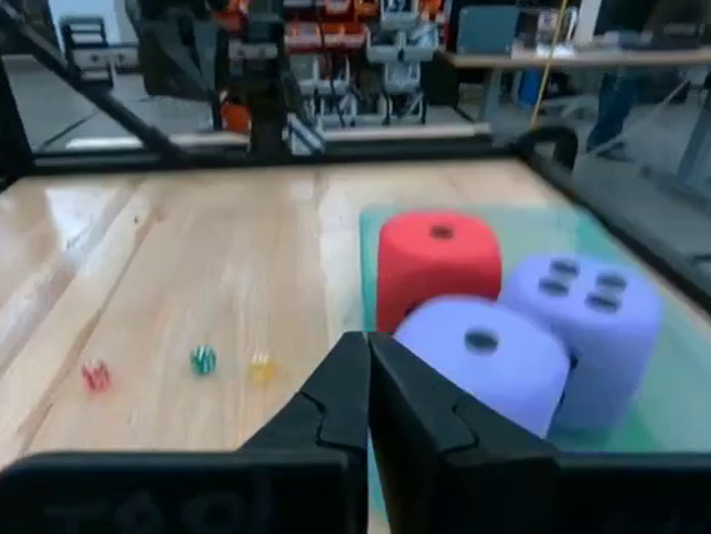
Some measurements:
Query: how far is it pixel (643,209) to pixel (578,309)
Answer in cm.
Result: Roughly 274.2 cm
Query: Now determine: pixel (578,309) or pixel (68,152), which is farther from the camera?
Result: Pixel (68,152)
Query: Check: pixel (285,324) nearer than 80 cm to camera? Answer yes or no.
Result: Yes
